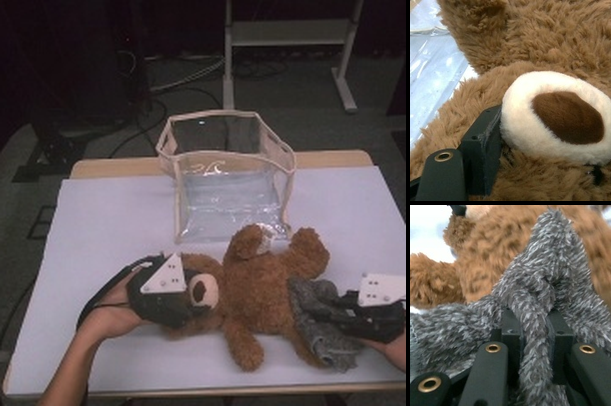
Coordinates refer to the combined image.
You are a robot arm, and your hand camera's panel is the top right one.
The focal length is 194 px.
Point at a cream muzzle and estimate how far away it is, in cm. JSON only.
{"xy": [560, 120], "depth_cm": 8.9}
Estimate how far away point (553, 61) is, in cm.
14.1
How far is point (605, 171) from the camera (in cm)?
8.9
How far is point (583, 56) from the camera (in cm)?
13.8
